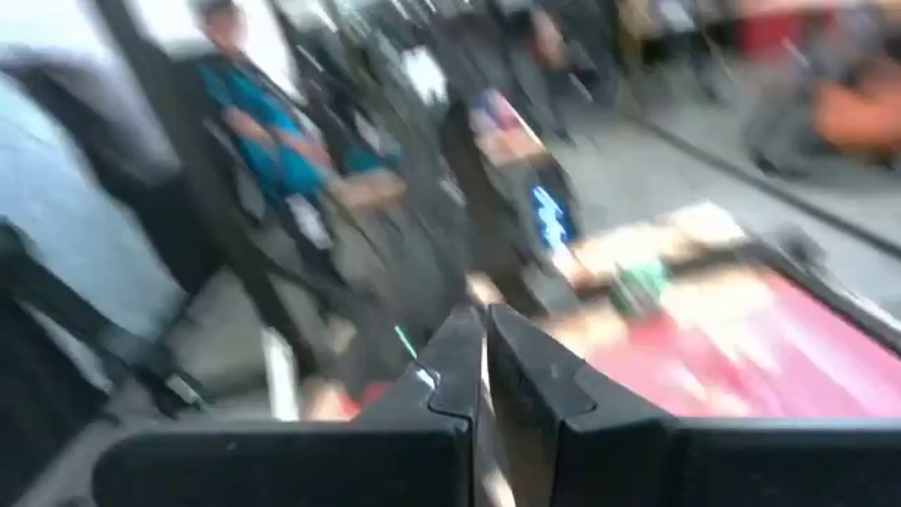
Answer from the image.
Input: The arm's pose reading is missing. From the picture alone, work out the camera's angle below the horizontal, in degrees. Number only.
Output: 24
